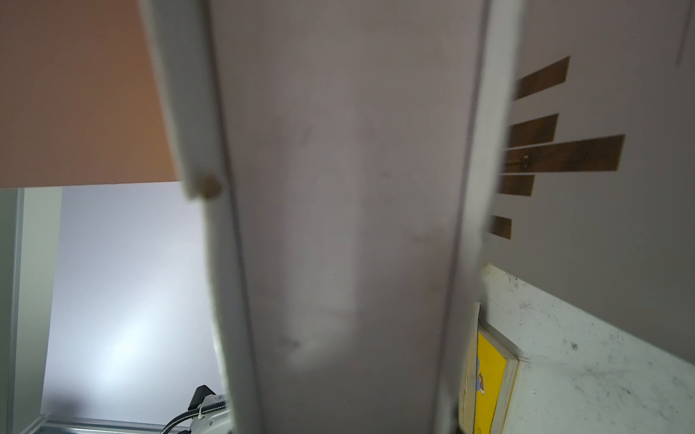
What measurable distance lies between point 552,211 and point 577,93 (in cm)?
4.8

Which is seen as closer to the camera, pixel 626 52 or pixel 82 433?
pixel 626 52

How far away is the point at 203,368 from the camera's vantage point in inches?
31.23

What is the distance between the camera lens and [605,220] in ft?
0.325

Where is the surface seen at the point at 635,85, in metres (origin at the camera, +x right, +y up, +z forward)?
(0.101, 0.043, 0.095)

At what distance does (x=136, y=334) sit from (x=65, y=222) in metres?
0.339

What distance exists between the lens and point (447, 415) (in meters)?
0.063

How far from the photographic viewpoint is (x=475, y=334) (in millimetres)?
392

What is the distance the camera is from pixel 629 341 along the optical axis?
0.754 ft

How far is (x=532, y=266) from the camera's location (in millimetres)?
129

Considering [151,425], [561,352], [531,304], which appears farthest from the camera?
[151,425]

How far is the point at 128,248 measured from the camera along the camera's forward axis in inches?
28.52

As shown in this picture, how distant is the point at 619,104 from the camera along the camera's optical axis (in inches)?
3.90

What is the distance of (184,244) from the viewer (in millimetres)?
737

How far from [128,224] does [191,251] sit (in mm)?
178

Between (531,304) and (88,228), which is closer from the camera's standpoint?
(531,304)

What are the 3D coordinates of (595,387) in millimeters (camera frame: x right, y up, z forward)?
(222, -142, 249)

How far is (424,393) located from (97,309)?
1.006 metres

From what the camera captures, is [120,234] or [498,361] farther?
[120,234]

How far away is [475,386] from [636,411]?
0.184m

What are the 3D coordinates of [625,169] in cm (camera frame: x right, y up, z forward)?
(9.7, 1.5, 9.5)

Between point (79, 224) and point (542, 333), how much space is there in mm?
1020

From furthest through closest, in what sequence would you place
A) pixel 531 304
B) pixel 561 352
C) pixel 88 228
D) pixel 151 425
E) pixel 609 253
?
pixel 151 425 → pixel 88 228 → pixel 531 304 → pixel 561 352 → pixel 609 253
